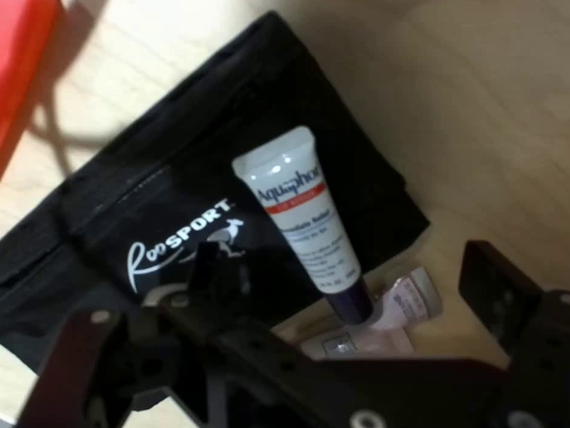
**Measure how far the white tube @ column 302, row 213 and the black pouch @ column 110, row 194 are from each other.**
0.069 metres or so.

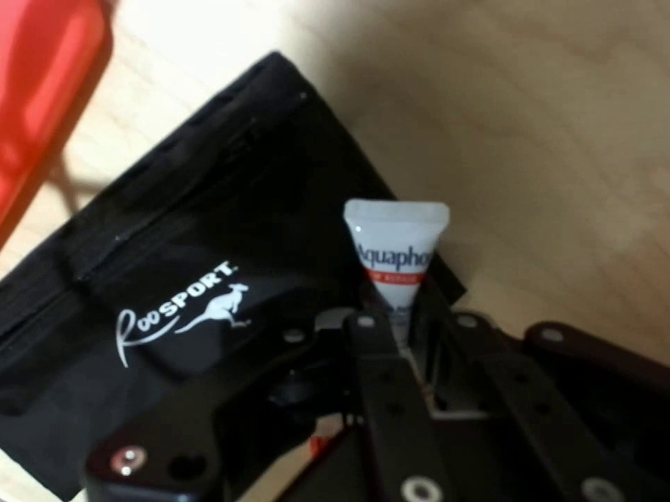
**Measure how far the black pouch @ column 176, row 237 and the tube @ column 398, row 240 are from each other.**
0.067 metres or so.

